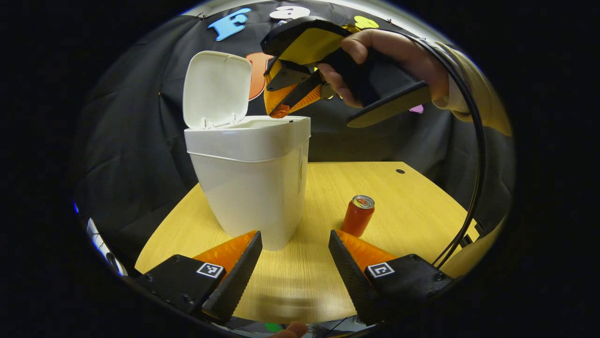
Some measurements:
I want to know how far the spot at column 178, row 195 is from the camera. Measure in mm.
Approx. 607 millimeters.
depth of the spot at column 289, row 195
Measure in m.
Approx. 0.246 meters.
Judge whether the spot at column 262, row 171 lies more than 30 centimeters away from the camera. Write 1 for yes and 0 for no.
0
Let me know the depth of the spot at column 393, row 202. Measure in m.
Approx. 0.435 meters.
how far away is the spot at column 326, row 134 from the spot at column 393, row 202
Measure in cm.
Approx. 41.3 centimeters.
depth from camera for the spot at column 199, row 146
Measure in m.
Approx. 0.179 meters.
